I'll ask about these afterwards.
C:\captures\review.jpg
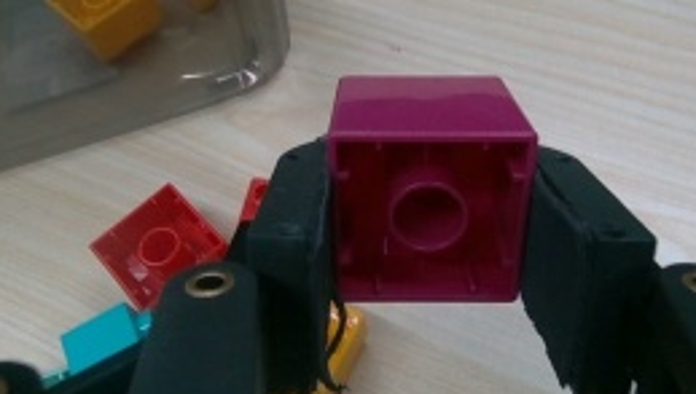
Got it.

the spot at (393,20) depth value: 25.4 cm
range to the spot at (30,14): 27.2 cm
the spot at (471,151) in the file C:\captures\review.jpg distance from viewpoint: 9.0 cm
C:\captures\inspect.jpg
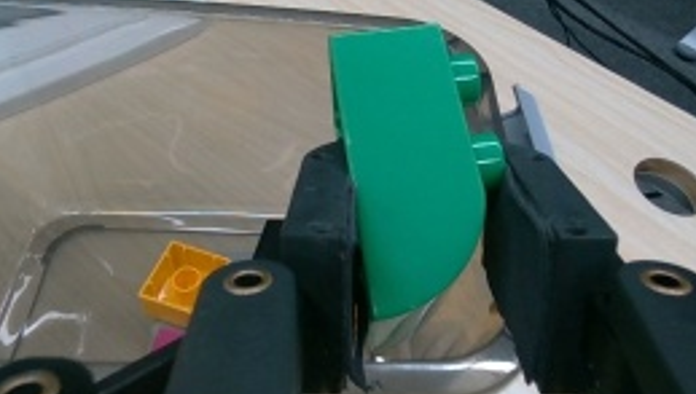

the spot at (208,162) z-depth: 31.0 cm
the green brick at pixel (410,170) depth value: 8.9 cm
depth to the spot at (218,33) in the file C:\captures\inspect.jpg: 25.3 cm
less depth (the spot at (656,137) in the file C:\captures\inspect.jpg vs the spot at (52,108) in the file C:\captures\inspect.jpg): The spot at (52,108) in the file C:\captures\inspect.jpg
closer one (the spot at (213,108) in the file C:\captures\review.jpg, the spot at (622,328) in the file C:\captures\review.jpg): The spot at (622,328) in the file C:\captures\review.jpg
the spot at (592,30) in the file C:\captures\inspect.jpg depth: 158.5 cm
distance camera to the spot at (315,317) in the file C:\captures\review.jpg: 7.6 cm
